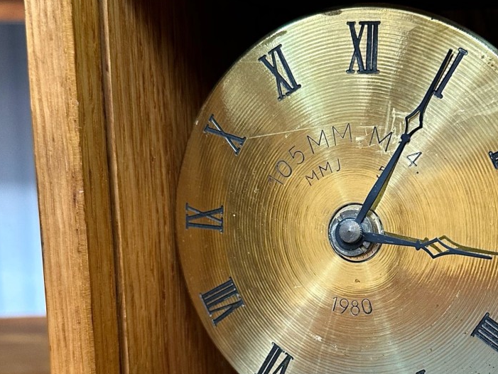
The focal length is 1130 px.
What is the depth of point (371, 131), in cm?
29.6
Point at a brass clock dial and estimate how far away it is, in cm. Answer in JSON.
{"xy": [376, 220], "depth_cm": 30.0}
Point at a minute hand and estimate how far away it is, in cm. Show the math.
Position in the image: (401, 143)
Edge pixels: (359, 224), (452, 50)
Apparent size = √((452 − 359)² + (224 − 50)²) = 197 px
Actual size ≈ 5.1 cm
Depth = focal length × actual size / apparent size = 1130 × 5.1 / 197 = 29.3 cm
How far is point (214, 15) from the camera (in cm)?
35.2
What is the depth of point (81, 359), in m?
0.31
